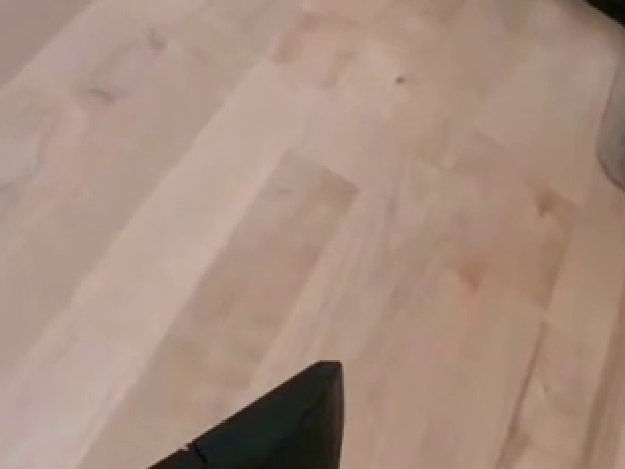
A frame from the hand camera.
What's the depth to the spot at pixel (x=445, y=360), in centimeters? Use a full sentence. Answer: The estimated depth of the spot at pixel (x=445, y=360) from the camera is 36.1 centimeters.
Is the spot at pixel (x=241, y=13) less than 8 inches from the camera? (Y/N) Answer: N
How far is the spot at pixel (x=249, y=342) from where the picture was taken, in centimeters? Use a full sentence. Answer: The spot at pixel (x=249, y=342) lies at roughly 34.4 centimeters from the camera.
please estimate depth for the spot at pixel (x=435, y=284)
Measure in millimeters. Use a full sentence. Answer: In this image, the depth of the spot at pixel (x=435, y=284) is roughly 382 millimeters.
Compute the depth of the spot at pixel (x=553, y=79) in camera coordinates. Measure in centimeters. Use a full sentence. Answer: From where the picture was taken, the spot at pixel (x=553, y=79) is about 48.2 centimeters away.
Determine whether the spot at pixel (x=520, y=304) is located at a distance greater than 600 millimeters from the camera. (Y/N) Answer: N
